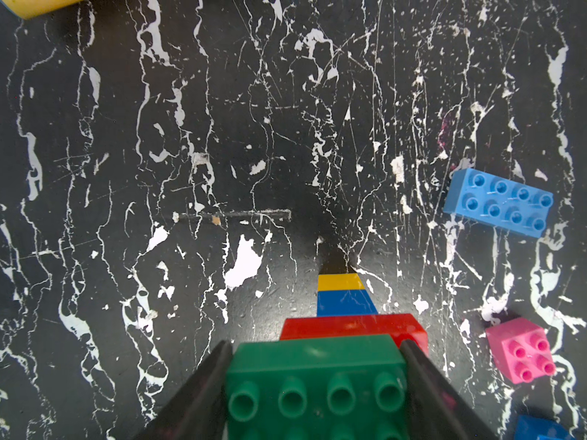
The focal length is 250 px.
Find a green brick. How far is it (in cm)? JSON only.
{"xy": [323, 388], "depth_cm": 8.4}
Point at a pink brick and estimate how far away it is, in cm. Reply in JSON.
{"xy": [517, 338], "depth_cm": 17.8}
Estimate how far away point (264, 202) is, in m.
0.197
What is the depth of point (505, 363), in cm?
18.2
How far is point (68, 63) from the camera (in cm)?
19.7
